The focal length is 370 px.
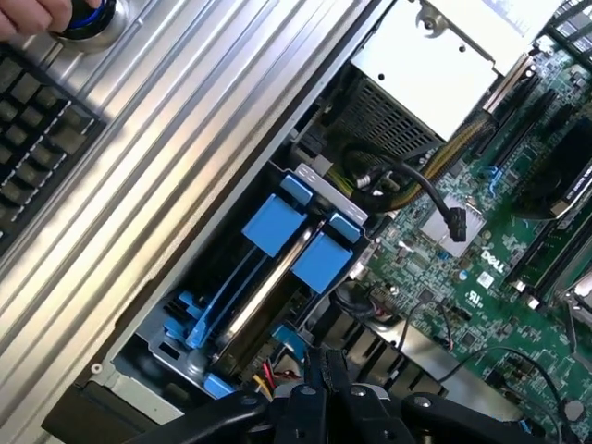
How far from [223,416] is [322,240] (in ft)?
0.357

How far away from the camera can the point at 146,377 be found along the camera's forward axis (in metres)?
0.177

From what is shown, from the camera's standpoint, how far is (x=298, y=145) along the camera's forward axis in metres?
0.201

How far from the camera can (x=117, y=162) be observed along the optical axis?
1.095ft

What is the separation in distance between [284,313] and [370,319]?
7.11 inches

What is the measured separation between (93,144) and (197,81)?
11.1cm

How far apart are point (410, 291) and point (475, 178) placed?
0.121 meters

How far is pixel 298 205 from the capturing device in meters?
0.193

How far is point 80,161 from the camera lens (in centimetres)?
33.0

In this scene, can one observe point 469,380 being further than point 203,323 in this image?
Yes

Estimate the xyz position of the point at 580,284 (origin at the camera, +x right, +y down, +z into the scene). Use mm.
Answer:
(269, 55, 339)

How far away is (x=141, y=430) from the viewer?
0.172m

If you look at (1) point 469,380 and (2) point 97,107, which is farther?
(1) point 469,380

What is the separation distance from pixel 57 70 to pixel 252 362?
0.320 m

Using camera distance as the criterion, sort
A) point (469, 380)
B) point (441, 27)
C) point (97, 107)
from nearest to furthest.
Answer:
1. point (441, 27)
2. point (97, 107)
3. point (469, 380)

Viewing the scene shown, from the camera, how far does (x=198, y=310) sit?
21.6cm

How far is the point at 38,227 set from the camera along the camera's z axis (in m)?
0.331

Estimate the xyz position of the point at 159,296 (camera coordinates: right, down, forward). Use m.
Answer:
(-0.064, 0.033, 0.170)

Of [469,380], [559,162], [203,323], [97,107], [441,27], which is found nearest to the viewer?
[441,27]

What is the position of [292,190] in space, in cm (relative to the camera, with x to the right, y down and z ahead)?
(-0.1, -1.8, 18.0)

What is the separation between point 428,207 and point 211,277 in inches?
8.20

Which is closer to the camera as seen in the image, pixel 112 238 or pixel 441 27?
pixel 441 27

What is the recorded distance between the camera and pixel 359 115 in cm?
22.4
